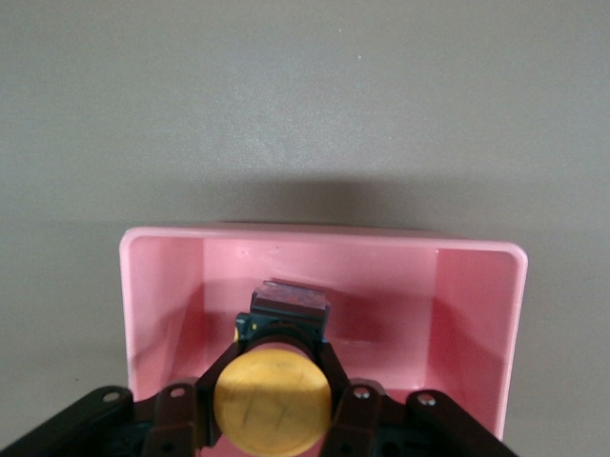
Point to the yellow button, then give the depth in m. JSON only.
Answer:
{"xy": [274, 400], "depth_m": 0.119}

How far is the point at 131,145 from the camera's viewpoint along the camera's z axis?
0.195m

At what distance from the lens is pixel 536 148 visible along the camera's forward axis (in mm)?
191

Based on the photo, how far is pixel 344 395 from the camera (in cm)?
11.4

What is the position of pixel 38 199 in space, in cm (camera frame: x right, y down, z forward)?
(-14.8, -1.7, 20.1)

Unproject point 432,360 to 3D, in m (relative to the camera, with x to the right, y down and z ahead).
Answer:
(0.069, 0.072, 0.203)

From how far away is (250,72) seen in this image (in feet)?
0.617

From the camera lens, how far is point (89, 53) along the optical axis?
0.618 feet

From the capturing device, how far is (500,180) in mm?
193

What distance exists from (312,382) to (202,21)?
0.580ft

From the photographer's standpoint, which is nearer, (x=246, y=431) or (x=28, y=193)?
(x=246, y=431)

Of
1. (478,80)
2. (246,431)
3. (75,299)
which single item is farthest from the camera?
(75,299)

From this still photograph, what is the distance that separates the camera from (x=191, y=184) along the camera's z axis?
7.78 inches

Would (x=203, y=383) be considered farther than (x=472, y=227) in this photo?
No

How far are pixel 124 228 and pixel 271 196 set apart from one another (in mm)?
84

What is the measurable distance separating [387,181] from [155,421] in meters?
0.149

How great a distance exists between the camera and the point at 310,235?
0.142 metres

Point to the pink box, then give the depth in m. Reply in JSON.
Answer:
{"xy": [467, 314], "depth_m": 0.164}

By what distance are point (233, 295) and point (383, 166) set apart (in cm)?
10.8
